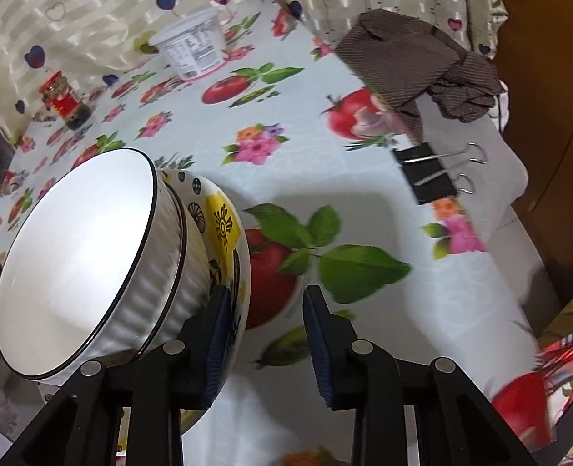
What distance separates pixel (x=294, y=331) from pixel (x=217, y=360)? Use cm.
6.7cm

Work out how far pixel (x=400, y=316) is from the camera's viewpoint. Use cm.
13.3cm

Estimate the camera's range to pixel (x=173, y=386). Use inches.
2.5in

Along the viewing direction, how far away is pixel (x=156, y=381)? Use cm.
6.1cm

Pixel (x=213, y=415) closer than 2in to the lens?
No

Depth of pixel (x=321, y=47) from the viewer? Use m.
0.273m

